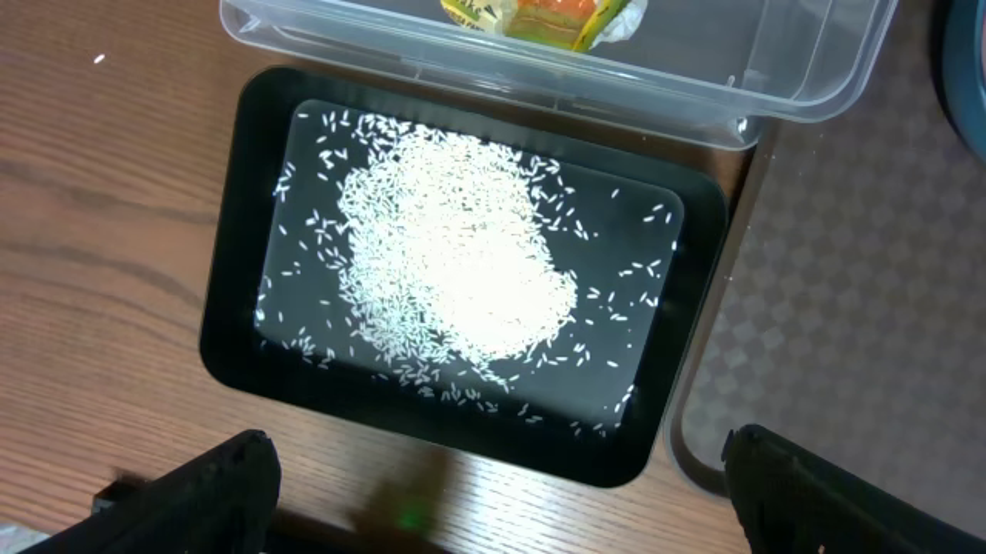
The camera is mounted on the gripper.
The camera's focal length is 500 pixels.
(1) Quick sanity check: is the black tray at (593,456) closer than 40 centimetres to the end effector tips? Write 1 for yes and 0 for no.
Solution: 1
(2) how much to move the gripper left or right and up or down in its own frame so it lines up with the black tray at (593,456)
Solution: 6.2 centimetres right, then 16.8 centimetres down
